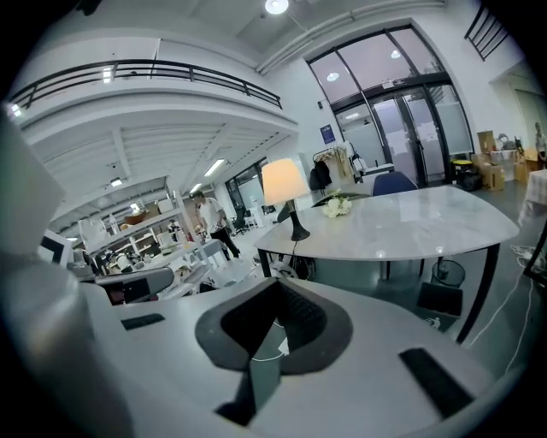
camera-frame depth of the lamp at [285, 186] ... 1.7 ft
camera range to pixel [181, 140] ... 6.9 ft
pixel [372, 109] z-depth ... 7.2 ft
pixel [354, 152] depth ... 8.3 ft
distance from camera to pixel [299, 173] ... 1.8 ft
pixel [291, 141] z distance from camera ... 11.3 ft
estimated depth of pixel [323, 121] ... 9.2 ft
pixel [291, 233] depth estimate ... 2.3 ft
